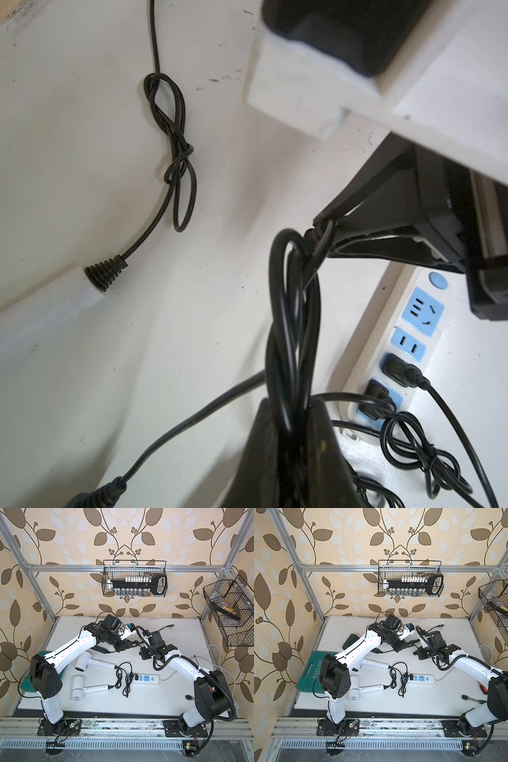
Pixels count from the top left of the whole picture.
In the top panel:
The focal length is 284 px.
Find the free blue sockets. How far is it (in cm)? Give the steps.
Location: (423, 310)
Edges: (407, 304), (439, 320)
Span in pixels = √((439 − 407)² + (320 − 304)²) = 36 px
Real span ≈ 3.4 cm
Distance from the camera = focal length × real span / span in pixels = 284 × 3.4 / 36 = 26.8 cm
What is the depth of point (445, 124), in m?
0.072
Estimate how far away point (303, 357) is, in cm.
9.7
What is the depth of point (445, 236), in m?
0.112
